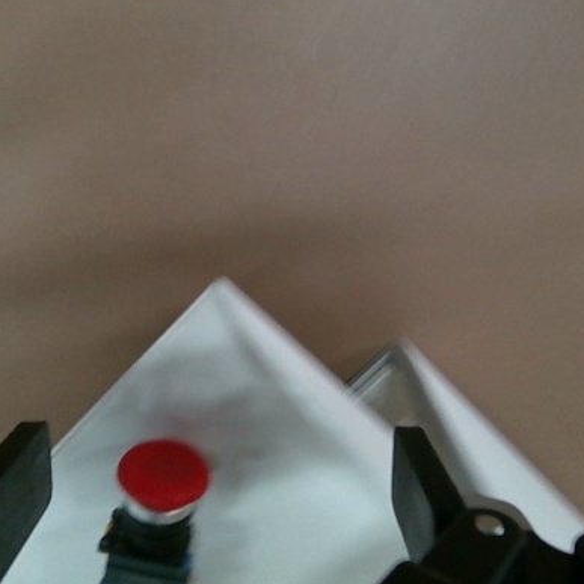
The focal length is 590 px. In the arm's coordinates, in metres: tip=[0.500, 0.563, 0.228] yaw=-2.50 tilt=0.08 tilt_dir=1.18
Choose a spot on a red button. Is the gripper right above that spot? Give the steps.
Red button: at (163, 474)
Where the gripper would land: (253, 333)
Error right in the image ≈ -0.040 m
Error up in the image ≈ -0.061 m
Image right, in the arm's axes = (cos(yaw), sin(yaw)) = (cos(-2.50), sin(-2.50)) = (-0.801, -0.598)
Image up, in the arm's axes = (-sin(yaw), cos(yaw)) = (0.598, -0.801)
Move = error right * image right + error up * image up = -0.040 * (-0.801, -0.598) + (-0.061) * (0.598, -0.801) = (-0.004, 0.073) m
Goal = tip + move = (0.500, 0.563) + (-0.004, 0.073) = (0.496, 0.636) m
Length of the move = sqrt((-0.004)^2 + 0.073^2) = 0.073 m
Lined up (within 0.02 m)? 0.073 >= 0.02, so no
